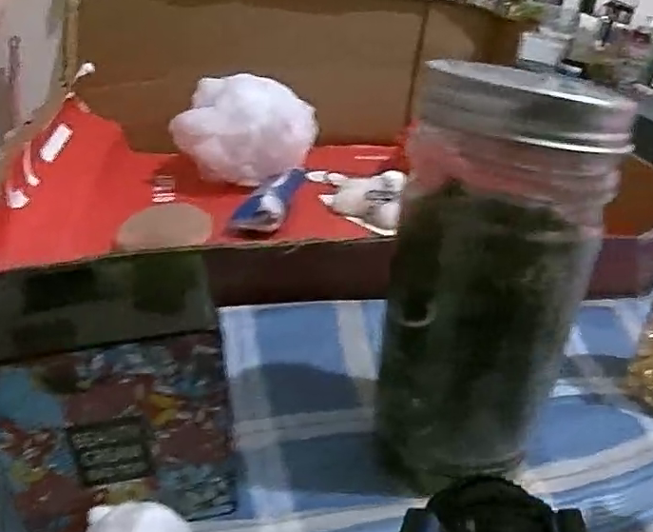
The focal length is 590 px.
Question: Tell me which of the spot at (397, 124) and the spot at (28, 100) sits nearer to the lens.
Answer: the spot at (397, 124)

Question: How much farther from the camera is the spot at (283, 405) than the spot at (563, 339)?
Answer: 0.054 m

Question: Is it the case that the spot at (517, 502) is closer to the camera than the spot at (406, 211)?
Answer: yes

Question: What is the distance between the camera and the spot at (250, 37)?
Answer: 0.446 m

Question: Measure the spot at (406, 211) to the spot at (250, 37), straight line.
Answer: 0.344 m

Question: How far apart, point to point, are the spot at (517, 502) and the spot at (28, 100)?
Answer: 1.358 m

